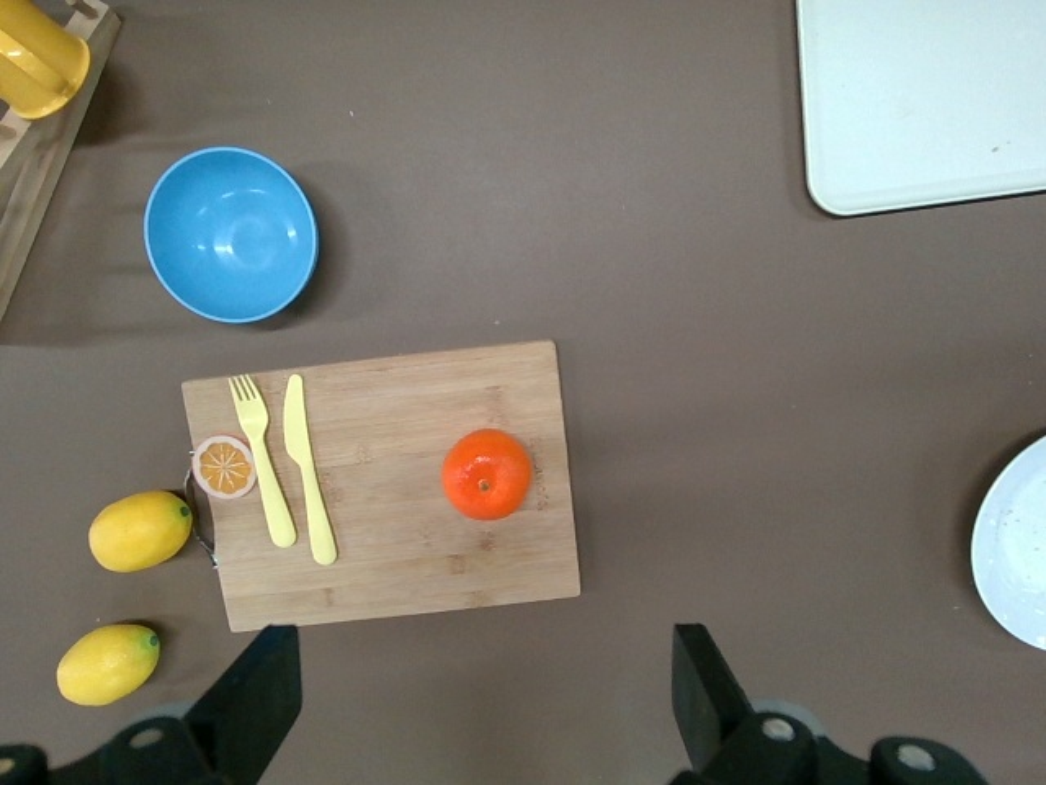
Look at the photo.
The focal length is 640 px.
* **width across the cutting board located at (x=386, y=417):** 32.3 cm
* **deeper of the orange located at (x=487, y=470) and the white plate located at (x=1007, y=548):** The white plate
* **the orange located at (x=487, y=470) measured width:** 7.3 cm
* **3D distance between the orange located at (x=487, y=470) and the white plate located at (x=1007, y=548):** 49.5 cm
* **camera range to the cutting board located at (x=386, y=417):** 55.9 cm
